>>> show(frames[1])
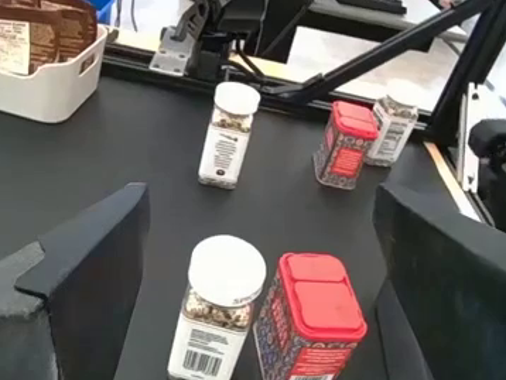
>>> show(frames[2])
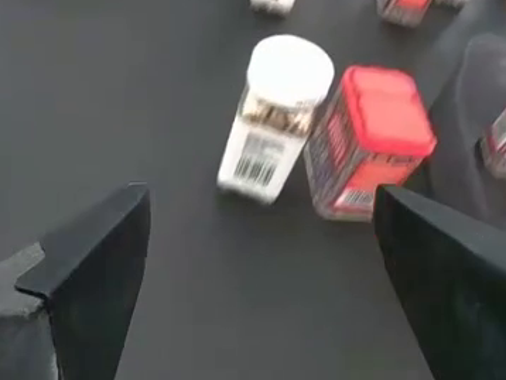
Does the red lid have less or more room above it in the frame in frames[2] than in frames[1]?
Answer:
less
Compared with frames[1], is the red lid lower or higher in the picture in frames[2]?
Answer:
higher
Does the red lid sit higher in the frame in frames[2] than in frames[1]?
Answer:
yes
